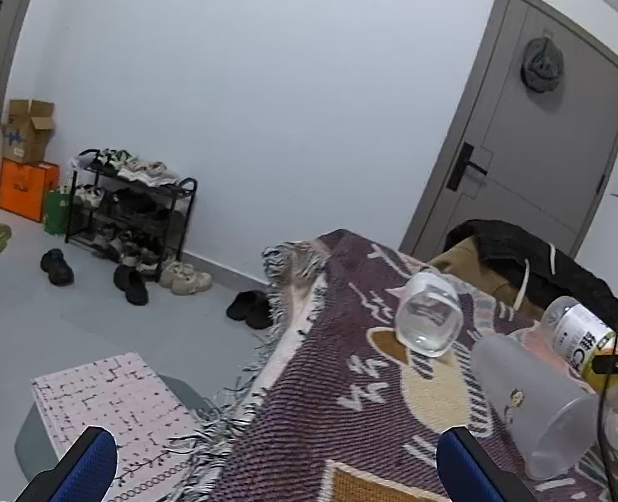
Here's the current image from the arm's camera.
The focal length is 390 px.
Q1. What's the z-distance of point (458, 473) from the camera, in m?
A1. 0.09 metres

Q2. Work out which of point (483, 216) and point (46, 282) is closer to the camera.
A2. point (46, 282)

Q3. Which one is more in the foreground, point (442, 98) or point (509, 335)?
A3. point (509, 335)

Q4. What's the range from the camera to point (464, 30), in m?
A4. 1.48 metres

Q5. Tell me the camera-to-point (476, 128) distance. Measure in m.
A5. 1.59 metres

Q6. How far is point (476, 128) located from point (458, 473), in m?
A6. 1.79 metres

